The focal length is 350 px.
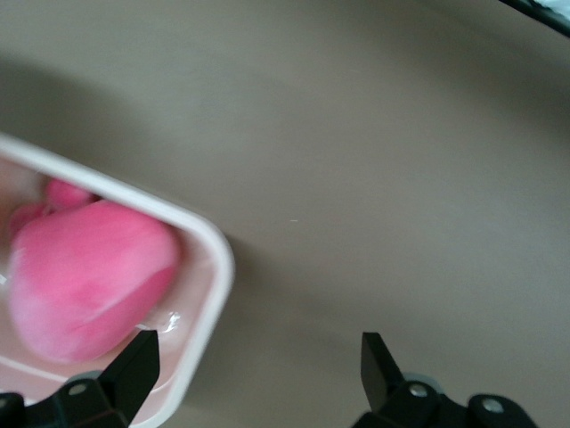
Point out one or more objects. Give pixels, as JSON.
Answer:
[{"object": "toy", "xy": [90, 277]}]

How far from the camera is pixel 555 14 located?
18.74 inches

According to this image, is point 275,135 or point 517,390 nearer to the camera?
point 275,135

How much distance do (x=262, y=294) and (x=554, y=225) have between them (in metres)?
0.45

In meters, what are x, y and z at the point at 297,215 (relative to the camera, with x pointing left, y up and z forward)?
(-0.014, 0.000, 0.481)

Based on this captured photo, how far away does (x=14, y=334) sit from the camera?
418mm

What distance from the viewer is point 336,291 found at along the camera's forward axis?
1.621ft

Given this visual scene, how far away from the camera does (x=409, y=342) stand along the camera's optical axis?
50.9 centimetres

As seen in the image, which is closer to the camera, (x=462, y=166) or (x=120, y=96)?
(x=120, y=96)

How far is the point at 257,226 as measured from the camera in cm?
47.8

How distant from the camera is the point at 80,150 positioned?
17.77 inches

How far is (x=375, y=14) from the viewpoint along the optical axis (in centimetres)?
46.8

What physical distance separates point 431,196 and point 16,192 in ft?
1.82

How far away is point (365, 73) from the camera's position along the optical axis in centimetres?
47.3

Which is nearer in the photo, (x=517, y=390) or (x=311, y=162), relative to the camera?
(x=311, y=162)

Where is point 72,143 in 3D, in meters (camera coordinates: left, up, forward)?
(0.283, 0.095, 0.450)

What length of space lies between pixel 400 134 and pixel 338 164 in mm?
98

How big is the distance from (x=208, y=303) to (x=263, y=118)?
0.26 metres
